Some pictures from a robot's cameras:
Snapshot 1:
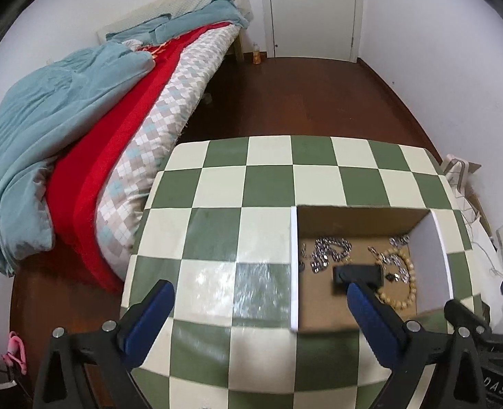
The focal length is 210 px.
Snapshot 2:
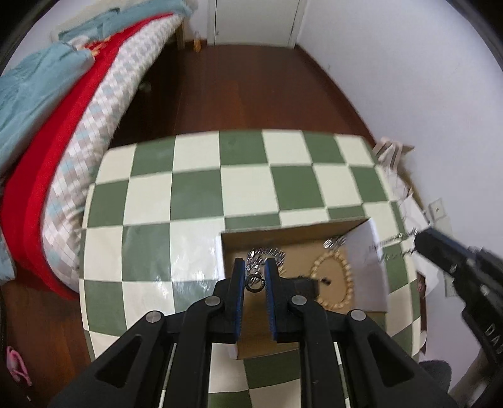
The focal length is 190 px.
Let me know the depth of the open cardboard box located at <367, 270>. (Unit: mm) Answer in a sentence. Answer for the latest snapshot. The open cardboard box located at <367, 270> sits 206 mm from the camera.
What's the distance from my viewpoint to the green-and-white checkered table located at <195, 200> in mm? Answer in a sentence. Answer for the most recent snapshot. In camera coordinates, the green-and-white checkered table located at <195, 200> has a depth of 261 mm.
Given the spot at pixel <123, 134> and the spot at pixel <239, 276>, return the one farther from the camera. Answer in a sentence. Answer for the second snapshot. Between the spot at pixel <123, 134> and the spot at pixel <239, 276>, the more distant from the lens is the spot at pixel <123, 134>.
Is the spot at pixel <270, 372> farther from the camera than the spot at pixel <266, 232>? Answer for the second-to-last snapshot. no
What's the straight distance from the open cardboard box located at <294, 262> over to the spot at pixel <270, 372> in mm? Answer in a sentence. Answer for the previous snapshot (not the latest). From the open cardboard box located at <294, 262> to the spot at pixel <270, 372> it is 136 mm.
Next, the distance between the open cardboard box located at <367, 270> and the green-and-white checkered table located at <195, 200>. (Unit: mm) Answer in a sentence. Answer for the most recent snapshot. As the crow flies, the open cardboard box located at <367, 270> to the green-and-white checkered table located at <195, 200> is 247 mm.
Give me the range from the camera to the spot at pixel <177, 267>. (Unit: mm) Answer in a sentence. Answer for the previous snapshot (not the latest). Measured from the camera, the spot at pixel <177, 267> is 261 mm away.
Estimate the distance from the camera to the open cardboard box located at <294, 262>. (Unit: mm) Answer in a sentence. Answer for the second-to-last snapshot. The camera sees the open cardboard box located at <294, 262> at a depth of 178 mm.
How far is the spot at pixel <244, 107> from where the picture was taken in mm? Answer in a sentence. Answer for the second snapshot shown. Relative to the camera, the spot at pixel <244, 107> sits at a depth of 984 mm.
